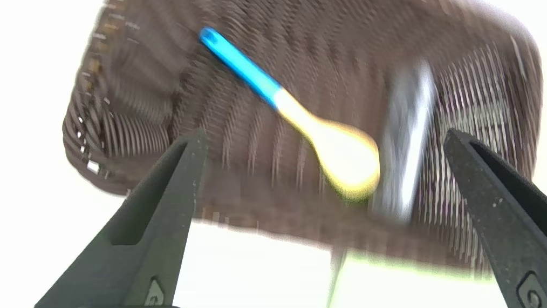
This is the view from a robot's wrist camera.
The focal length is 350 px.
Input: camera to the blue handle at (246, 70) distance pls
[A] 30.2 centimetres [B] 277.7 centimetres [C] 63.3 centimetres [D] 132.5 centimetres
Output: [A] 30.2 centimetres
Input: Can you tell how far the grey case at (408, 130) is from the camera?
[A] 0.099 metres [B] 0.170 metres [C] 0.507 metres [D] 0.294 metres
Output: [D] 0.294 metres
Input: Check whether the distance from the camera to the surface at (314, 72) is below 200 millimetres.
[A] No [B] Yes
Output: [A] No
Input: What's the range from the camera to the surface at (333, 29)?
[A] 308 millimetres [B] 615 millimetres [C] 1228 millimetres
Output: [A] 308 millimetres
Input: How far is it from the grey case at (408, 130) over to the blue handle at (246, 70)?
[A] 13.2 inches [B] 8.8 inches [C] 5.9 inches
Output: [C] 5.9 inches
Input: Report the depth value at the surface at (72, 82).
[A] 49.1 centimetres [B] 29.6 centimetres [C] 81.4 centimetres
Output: [B] 29.6 centimetres
